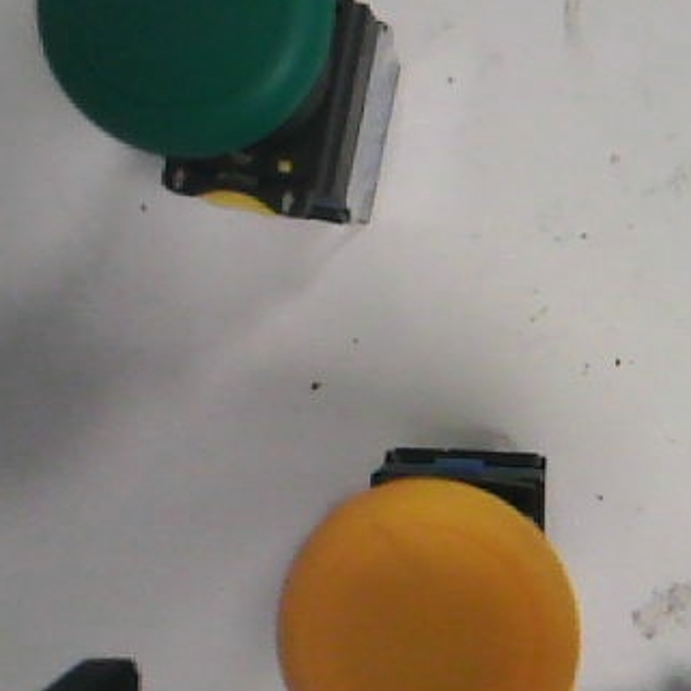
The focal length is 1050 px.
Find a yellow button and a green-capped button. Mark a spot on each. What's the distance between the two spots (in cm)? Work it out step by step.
Yellow button: at (429, 623), depth ≈ 14.4 cm
Green-capped button: at (186, 31), depth ≈ 14.7 cm
Difference in the image plane ≈ 8.8 cm
Depth difference = 14.7 - 14.4 = 0.3 cm
Distance = √(difference in the image plane² + depth difference²) = √(8.8² + 0.3²) = 8.8 cm
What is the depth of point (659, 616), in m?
0.22
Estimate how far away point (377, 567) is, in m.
0.15
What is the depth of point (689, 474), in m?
0.22
